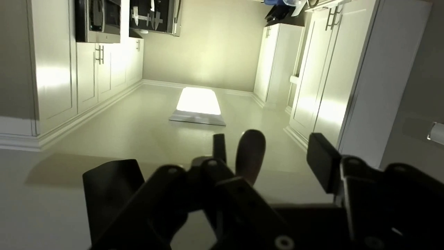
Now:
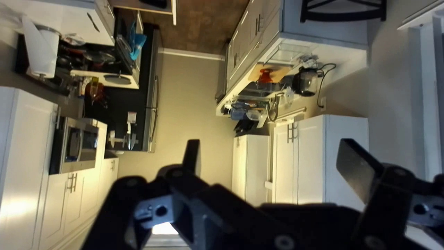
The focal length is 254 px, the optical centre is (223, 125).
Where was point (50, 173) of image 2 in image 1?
[77, 40]
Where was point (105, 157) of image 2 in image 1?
[130, 35]
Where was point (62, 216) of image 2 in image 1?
[95, 85]
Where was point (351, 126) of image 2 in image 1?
[408, 12]
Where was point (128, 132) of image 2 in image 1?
[152, 10]
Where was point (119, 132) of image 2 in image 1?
[142, 8]
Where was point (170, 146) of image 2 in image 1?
[196, 31]
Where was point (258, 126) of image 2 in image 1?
[293, 14]
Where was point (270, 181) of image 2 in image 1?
[296, 76]
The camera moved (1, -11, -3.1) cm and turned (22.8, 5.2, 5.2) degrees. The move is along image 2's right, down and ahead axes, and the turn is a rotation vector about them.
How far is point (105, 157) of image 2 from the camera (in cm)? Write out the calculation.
Same point in image 1: (130, 35)
Lens distortion: small
Corrected for the turn = (130, 35) rotated by (-22.8, -5.2, -5.2) degrees = (105, 148)
Parallax in y = 148 - 157 = -9 px, too small to triangulate
Estimated depth ~ 325.9 cm
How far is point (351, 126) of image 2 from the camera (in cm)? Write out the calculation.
Same point in image 1: (408, 12)
Lens distortion: small
Corrected for the turn = (408, 12) rotated by (-22.8, -5.2, -5.2) degrees = (355, 110)
Parallax in y = 110 - 126 = -16 px
Pixels from centre = 110 - 125 = -15 px
Depth = (focal length * move down - pixels from centre * move ahead) / parallax = (254 * (-11) - (-15) * (-3.1)) / (-16) = (-2794 - 46.5) / (-16) = -2840.5 / (-16) = 177.5 cm
